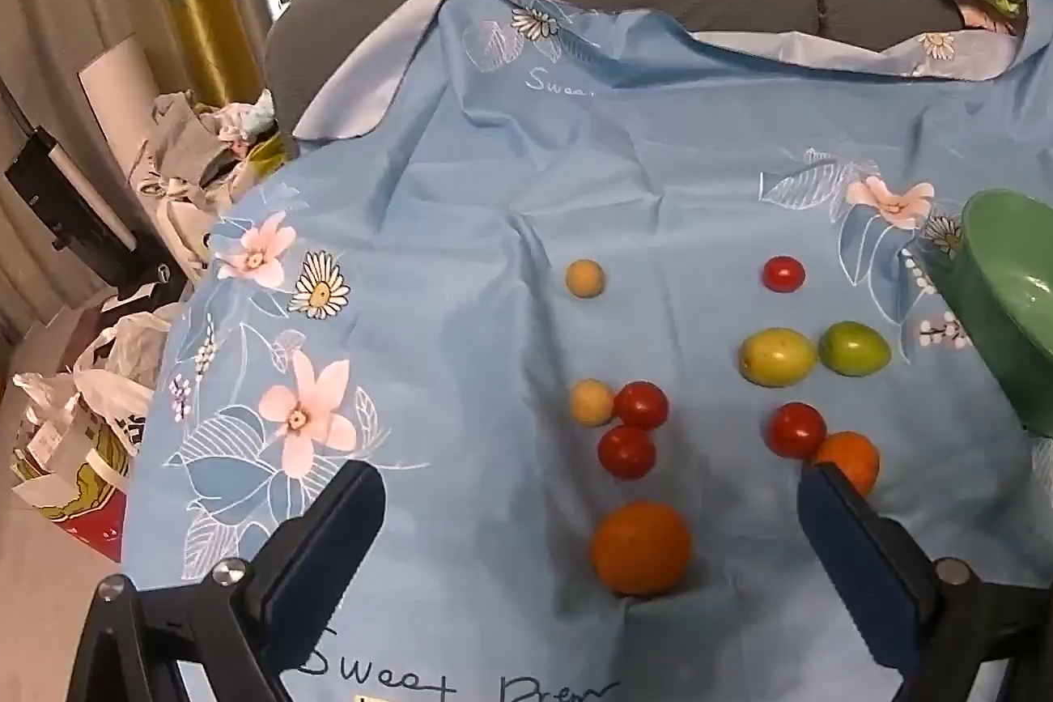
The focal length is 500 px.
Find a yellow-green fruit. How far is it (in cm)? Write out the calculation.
Location: (777, 355)
Opposite edges: (775, 328), (781, 387)
Span in the image = sqrt((781 - 775)^2 + (387 - 328)^2) = 59 px
Real span ≈ 3.4 cm
Distance from the camera = focal length * real span / span in the image = 500 * 3.4 / 59 = 28.8 cm
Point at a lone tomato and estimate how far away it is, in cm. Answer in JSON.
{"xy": [783, 274], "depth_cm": 32.3}
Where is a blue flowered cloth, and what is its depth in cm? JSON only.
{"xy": [475, 184], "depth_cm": 42.5}
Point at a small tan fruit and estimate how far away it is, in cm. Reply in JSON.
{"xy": [591, 403], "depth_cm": 26.3}
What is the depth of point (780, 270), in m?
0.324
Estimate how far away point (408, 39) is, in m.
0.488
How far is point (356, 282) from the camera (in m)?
0.346
